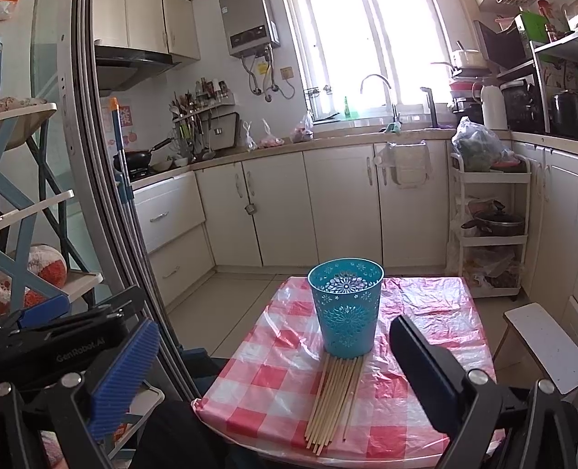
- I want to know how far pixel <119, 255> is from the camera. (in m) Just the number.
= 0.534
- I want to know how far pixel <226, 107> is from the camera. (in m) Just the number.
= 1.965
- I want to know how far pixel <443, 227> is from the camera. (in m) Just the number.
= 1.287
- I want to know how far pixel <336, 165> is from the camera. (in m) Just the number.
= 1.387
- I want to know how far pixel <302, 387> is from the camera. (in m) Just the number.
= 0.434
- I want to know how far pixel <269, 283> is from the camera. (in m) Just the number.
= 1.690
